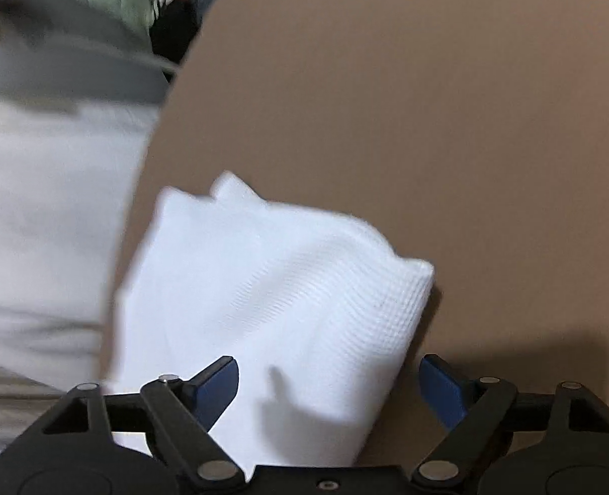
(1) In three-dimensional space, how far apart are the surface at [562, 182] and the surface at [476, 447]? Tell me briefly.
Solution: Roughly 4.5 in.
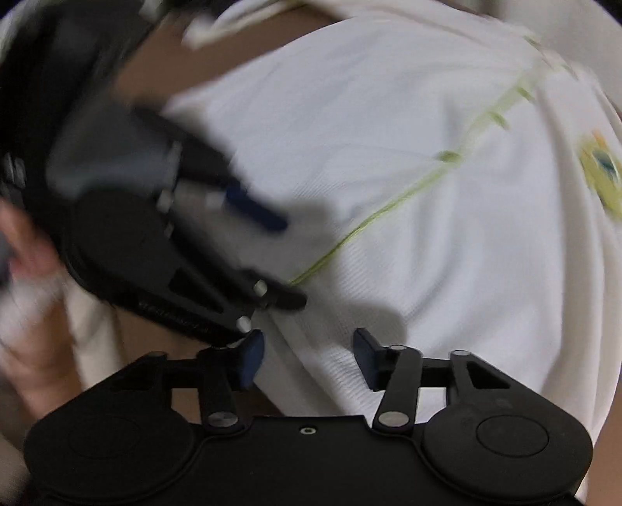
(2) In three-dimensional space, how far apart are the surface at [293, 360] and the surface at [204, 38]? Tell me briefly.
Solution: Roughly 18.9 in.
